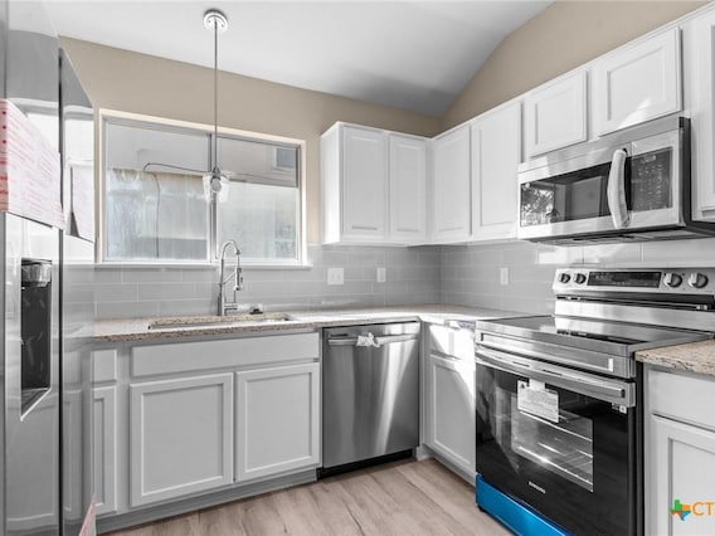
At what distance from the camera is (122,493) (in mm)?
1959

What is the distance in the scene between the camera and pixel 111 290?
253 cm

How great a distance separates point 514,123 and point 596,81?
496mm

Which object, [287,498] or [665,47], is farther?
[287,498]

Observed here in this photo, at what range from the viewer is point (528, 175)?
2164 mm

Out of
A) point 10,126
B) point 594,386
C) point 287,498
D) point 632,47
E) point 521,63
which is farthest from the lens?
point 521,63

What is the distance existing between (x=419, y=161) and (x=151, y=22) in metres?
1.84

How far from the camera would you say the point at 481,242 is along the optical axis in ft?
9.08

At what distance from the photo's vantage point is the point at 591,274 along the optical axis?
2151 mm

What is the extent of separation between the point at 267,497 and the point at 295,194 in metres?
1.98

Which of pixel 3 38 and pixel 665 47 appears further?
pixel 665 47

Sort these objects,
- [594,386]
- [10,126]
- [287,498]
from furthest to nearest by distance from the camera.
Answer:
[287,498], [594,386], [10,126]

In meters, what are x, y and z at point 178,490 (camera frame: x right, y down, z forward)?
(-0.85, 1.06, 2.05)

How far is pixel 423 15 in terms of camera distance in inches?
103

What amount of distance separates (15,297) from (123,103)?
7.79ft

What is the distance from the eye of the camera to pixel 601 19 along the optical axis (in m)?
2.27

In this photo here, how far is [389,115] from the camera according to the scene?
3.33 metres

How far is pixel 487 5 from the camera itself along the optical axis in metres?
2.58

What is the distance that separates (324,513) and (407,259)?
1.92m

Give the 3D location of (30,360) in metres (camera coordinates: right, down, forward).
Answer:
(-0.57, 0.16, 0.77)

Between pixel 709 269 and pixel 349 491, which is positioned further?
pixel 349 491

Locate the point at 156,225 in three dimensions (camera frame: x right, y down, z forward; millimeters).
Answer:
(-1281, -270, 2758)

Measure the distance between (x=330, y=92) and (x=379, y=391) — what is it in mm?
2145
